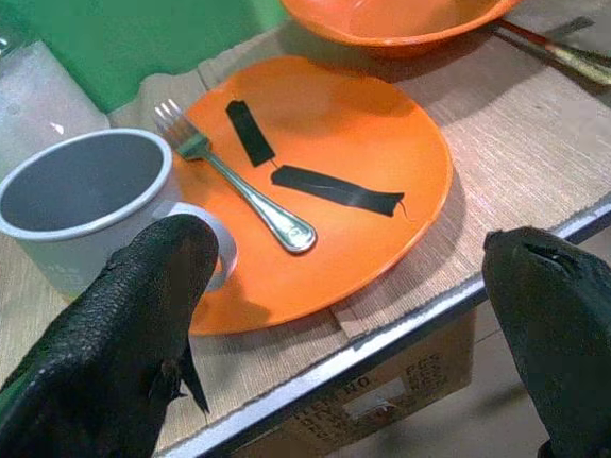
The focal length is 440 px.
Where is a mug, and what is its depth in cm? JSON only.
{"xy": [74, 203], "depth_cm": 23.0}
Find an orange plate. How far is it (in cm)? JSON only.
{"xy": [343, 123], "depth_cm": 30.2}
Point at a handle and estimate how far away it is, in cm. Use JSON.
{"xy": [293, 232], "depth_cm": 25.4}
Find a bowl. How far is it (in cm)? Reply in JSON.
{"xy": [393, 1], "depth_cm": 38.5}
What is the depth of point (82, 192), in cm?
23.3
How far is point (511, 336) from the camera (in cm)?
8.8
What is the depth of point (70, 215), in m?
0.227
